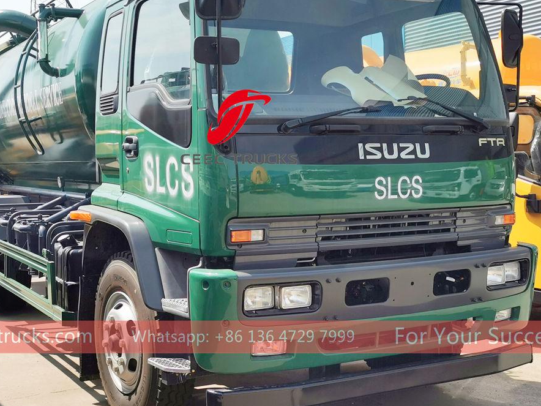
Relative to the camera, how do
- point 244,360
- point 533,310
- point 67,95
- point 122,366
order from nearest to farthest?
point 244,360, point 122,366, point 67,95, point 533,310

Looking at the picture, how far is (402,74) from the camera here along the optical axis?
4.09 meters

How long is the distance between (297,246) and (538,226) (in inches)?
134

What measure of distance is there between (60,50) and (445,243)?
10.7 feet

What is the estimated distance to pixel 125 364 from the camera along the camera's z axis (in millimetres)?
4130

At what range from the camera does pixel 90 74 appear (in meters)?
4.95

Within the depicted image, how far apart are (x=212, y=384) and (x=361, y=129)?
2229 mm

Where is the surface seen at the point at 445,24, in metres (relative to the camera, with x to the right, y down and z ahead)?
(1.07, -1.09, 4.44)

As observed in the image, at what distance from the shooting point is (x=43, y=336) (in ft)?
21.1

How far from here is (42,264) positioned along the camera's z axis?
512 cm

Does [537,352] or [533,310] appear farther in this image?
[533,310]

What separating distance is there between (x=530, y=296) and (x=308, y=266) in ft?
5.20

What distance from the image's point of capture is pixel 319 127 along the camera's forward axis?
11.8 ft

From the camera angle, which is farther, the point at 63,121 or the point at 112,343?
the point at 63,121

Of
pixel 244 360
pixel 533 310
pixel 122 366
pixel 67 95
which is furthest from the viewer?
pixel 533 310

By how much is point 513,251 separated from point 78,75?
3.10m

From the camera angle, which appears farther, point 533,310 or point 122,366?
point 533,310

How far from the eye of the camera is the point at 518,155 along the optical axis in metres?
6.42

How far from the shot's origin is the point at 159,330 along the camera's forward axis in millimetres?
3729

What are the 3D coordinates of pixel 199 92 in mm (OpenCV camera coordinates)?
(-349, -547, 3533)

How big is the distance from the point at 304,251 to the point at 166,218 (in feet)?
2.44

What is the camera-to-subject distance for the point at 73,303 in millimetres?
4710

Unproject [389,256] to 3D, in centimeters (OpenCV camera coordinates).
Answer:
(63, 28, 387)
